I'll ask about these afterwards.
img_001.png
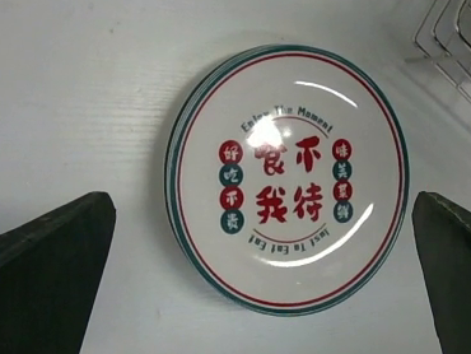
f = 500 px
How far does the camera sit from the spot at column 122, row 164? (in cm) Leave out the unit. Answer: 30.7
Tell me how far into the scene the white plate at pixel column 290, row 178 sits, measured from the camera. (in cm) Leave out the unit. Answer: 33.2
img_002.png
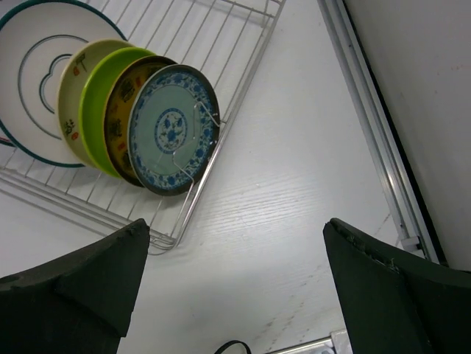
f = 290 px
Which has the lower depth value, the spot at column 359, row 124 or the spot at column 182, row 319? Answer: spot at column 182, row 319
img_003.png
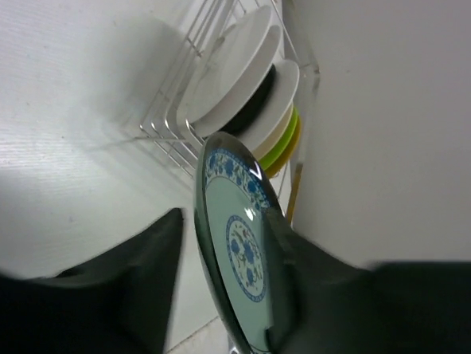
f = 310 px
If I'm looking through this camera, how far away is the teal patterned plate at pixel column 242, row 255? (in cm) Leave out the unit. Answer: 18.1
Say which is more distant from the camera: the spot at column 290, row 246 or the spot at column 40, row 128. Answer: spot at column 40, row 128
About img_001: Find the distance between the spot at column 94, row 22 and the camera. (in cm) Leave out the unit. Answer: 29.8
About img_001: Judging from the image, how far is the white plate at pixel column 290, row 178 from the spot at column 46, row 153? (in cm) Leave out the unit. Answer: 15.0
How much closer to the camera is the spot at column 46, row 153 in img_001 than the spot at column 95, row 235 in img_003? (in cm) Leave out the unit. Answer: 4.9
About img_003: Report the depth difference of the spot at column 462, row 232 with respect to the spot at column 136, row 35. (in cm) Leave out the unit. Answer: 20.6
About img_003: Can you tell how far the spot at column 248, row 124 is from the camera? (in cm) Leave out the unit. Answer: 40.4
